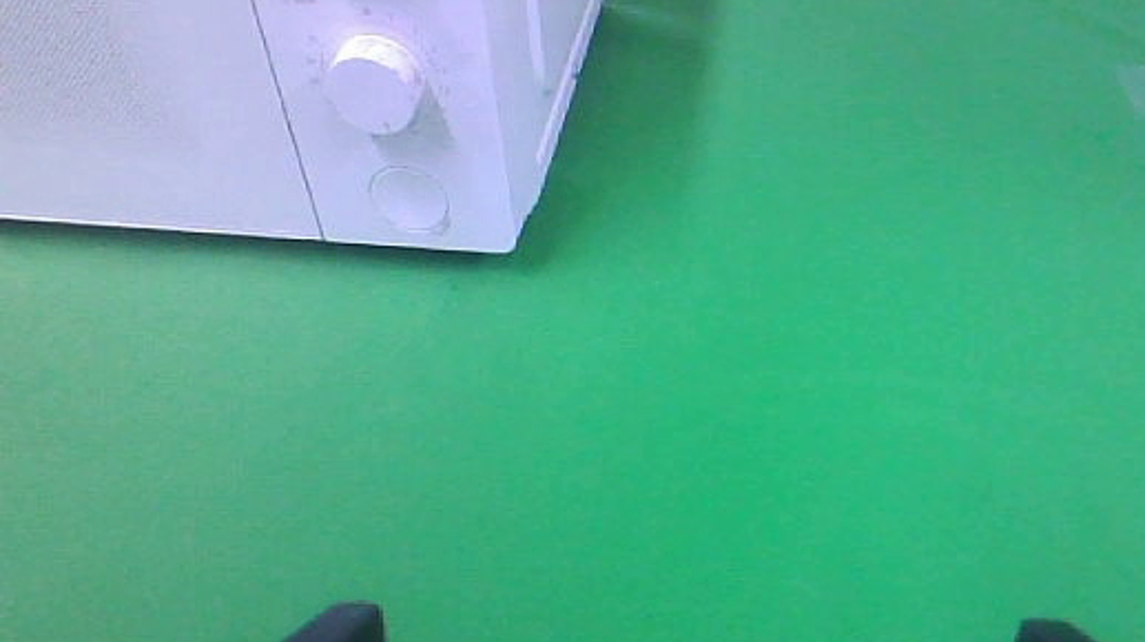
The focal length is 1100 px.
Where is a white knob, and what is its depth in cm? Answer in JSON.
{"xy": [377, 76], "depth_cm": 44.2}
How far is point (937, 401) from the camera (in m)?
0.494
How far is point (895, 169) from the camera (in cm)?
60.5
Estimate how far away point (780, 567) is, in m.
0.433
